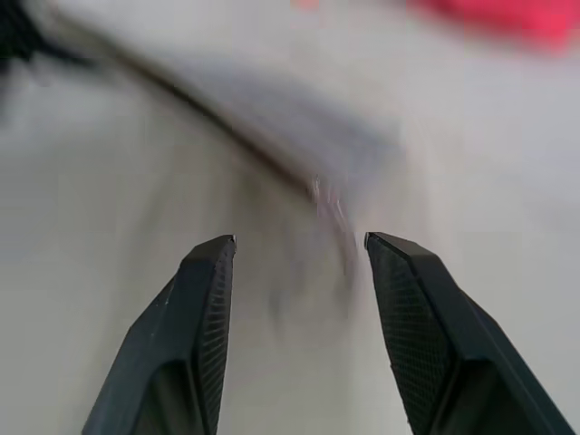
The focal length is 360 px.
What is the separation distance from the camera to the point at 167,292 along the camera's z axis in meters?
0.068

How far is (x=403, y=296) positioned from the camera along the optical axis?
7.6 cm

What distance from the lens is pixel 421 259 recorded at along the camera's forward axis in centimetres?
7.3

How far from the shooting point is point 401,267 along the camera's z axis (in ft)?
0.250

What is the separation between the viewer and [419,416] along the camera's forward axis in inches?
2.65

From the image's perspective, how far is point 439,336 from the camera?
0.062 meters

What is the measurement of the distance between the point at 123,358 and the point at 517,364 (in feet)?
0.216

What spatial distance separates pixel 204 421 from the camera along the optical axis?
0.065 m

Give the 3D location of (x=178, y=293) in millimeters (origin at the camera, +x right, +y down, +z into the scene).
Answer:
(-20, 14, 67)

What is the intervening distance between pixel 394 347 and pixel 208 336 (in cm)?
4.3

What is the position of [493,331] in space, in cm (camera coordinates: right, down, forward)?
(3.5, 1.9, 6.0)

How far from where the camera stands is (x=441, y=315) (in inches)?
2.46

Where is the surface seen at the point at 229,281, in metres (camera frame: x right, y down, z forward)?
(-0.014, 0.016, 0.089)

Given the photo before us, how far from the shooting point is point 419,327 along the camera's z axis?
0.068 m
